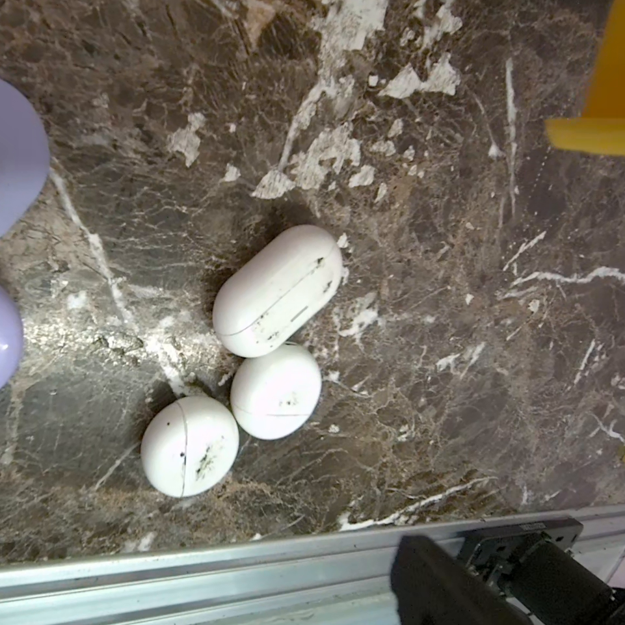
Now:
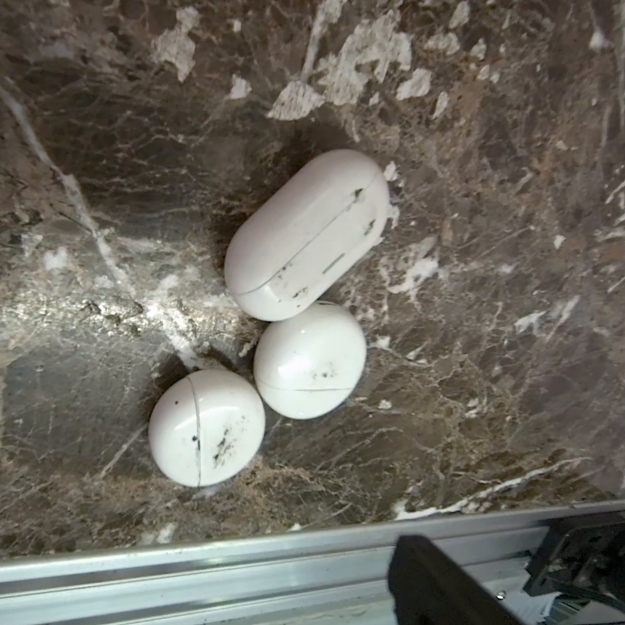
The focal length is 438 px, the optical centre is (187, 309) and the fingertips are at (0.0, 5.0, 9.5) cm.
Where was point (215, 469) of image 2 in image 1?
[197, 482]
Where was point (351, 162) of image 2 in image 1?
[315, 236]
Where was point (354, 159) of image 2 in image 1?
[317, 233]
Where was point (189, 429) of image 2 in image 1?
[178, 446]
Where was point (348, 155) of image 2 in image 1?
[312, 230]
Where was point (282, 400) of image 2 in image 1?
[253, 423]
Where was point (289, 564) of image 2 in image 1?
[250, 571]
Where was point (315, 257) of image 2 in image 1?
[286, 309]
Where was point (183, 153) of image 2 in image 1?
[185, 221]
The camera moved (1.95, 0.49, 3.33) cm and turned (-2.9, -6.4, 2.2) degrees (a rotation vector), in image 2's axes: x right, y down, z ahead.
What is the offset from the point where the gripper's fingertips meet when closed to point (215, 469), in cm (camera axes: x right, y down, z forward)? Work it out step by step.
Same point in image 1: (197, 482)
Lens distortion: small
Without the rotation = (197, 482) rotated by (2.9, 6.4, -2.2) degrees = (252, 457)
Disparity in x = 252 − 215 = 37 px
Pixels from centre = 252 − 187 = 65 px
Depth = (focal length × move right − pixels from centre × move ahead) ÷ disparity = (438 × 1.95 − 65 × 3.33) ÷ 37 = (854.1 − 216.45) ÷ 37 = 637.65 ÷ 37 = 17.2 cm
Right of the camera ≈ 1.1 cm
Down from the camera ≈ 5.9 cm
From the fingertips = (right, down, depth) − fingertips = (1.1, 5.9, 17.2) − (0.0, 5.0, 9.5) = (1.1, 0.9, 7.7) cm
Between the fingers? no
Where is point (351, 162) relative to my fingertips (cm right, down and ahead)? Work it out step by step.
Same point in image 1: (315, 236)
Lens distortion: small
Without the rotation = (315, 236) rotated by (2.9, 6.4, -2.2) degrees = (368, 203)
Disparity in y = 203 − 162 = 41 px
Pixels from centre = 203 − 309 = -106 px
Depth = (focal length × move down − pixels from centre × move ahead) ÷ disparity = (438 × 0.49 − (-106) × 3.33) ÷ 41 = (214.62 − (-352.98)) ÷ 41 = 567.6 ÷ 41 = 13.8 cm
Right of the camera ≈ 5.2 cm
Down from the camera ≈ -4.4 cm
From the fingertips = (right, down, depth) − fingertips = (5.2, -4.4, 13.8) − (0.0, 5.0, 9.5) = (5.2, -9.4, 4.3) cm
Between the fingers? no
